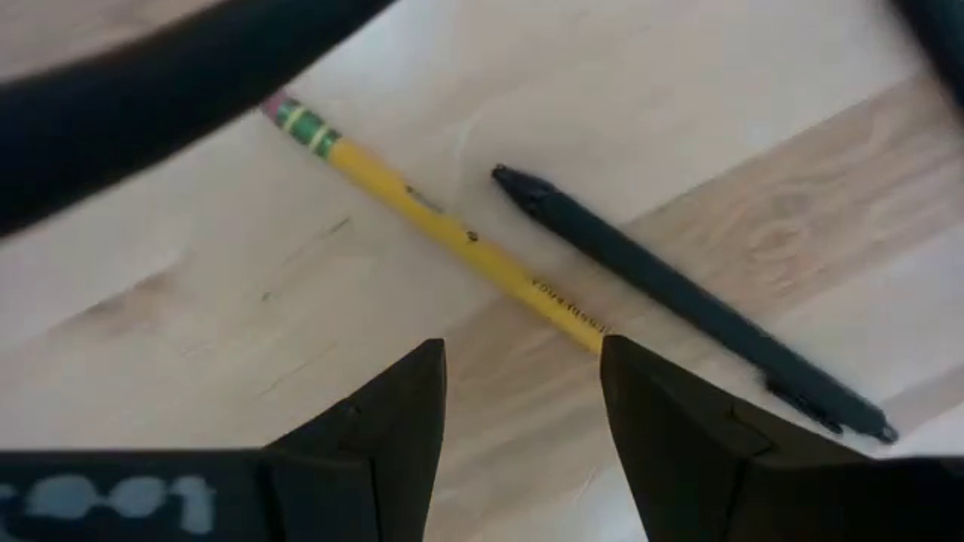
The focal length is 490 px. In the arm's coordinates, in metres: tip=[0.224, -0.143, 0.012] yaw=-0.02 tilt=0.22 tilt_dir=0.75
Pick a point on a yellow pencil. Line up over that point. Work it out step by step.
Yellow pencil: pixel (353, 160)
Where the gripper would land: (508, 327)
Gap right in the picture ≈ -0.039 m
Gap up in the picture ≈ 0.044 m
Picture right, in the arm's axes = (cos(yaw), sin(yaw)) = (cos(-0.02), sin(-0.02)) = (1.000, -0.020)
Picture up, in the arm's axes = (-sin(yaw), cos(yaw)) = (0.020, 1.000)
Move = gap right · picture right + gap up · picture up = -0.039 · (1.000, -0.020) + 0.044 · (0.020, 1.000) = (-0.038, 0.045) m
Target = tip + move = (0.224, -0.143) + (-0.038, 0.045) = (0.186, -0.098) m
Length of the move = √((-0.038)² + 0.045²) = 0.059 m
Lined up before moving (within 0.02 m)? 0.059 ≥ 0.02, so no
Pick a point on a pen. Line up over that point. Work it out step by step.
Pen: pixel (802, 384)
Where the gripper would land: (508, 327)
Gap right in the picture ≈ 0.088 m
Gap up in the picture ≈ -0.021 m
Picture right, in the arm's axes = (cos(yaw), sin(yaw)) = (cos(-0.02), sin(-0.02)) = (1.000, -0.020)
Picture up, in the arm's axes = (-sin(yaw), cos(yaw)) = (0.020, 1.000)
Move = gap right · picture right + gap up · picture up = 0.088 · (1.000, -0.020) + (-0.021) · (0.020, 1.000) = (0.088, -0.023) m
Target = tip + move = (0.224, -0.143) + (0.088, -0.023) = (0.312, -0.166) m
Length of the move = √(0.088² + (-0.023)²) = 0.091 m
Lined up before moving (within 0.02 m)? 0.091 ≥ 0.02, so no
